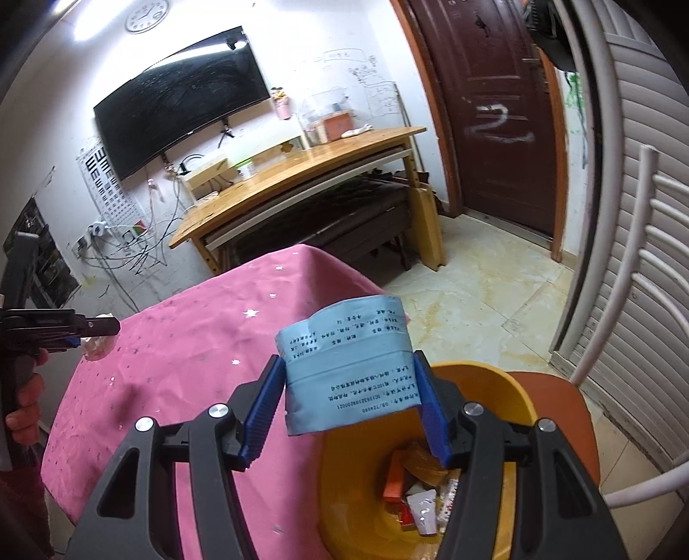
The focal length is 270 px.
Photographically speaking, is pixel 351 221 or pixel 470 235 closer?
pixel 351 221

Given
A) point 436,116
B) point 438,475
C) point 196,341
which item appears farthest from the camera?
point 436,116

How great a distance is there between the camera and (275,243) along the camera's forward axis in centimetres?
107.8

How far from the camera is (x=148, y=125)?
885mm

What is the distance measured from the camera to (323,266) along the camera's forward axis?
32.7 centimetres

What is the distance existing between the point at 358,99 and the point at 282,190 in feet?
3.52

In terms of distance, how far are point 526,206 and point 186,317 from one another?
1658 mm

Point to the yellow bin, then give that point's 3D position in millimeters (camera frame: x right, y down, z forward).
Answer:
[487, 388], at (157, 105, 250)

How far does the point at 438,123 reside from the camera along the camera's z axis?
52.73 inches

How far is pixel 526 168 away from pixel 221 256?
1602mm

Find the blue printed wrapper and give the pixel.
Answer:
[345,366]

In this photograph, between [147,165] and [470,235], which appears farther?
[470,235]

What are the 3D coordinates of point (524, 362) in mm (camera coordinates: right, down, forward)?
(677, 260, 813)

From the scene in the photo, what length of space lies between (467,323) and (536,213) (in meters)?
0.83

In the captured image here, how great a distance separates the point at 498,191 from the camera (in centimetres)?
135.4

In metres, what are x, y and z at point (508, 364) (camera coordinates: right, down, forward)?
(0.615, 0.265, 0.837)

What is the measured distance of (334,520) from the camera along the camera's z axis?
7.75 inches

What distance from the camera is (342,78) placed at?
4.156ft

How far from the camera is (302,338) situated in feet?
0.36

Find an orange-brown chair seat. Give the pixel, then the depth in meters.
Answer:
(556, 401), 0.334 meters
